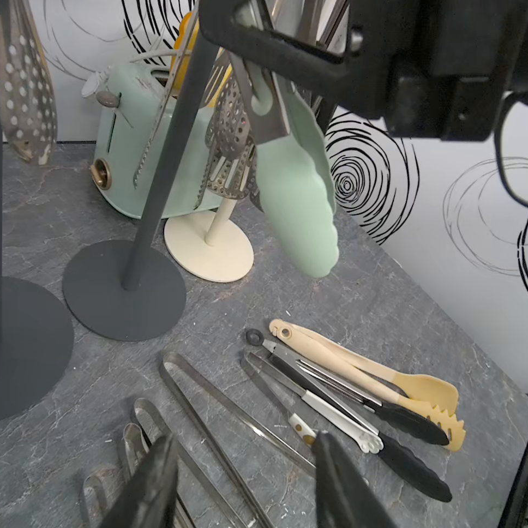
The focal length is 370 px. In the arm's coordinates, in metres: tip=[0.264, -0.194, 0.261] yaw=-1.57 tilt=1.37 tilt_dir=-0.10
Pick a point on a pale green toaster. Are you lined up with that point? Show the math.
Pale green toaster: pixel (124, 129)
Going straight down, the gripper lands: below the image
Error right in the image: about -0.092 m
Error up in the image: about 0.370 m
Image right, in the arm's axes = (cos(yaw), sin(yaw)) = (cos(-1.57), sin(-1.57)) = (0.001, -1.000)
Image up, in the arm's axes = (-sin(yaw), cos(yaw)) = (1.000, 0.001)
Move = error right * image right + error up * image up = -0.092 * (0.001, -1.000) + 0.370 * (1.000, 0.001) = (0.370, 0.092) m
Target = tip + move = (0.264, -0.194) + (0.370, 0.092) = (0.634, -0.102) m
Length of the move = sqrt(0.370^2 + 0.092^2) = 0.381 m
Lined up (within 0.02 m)? 0.381 >= 0.02, so no
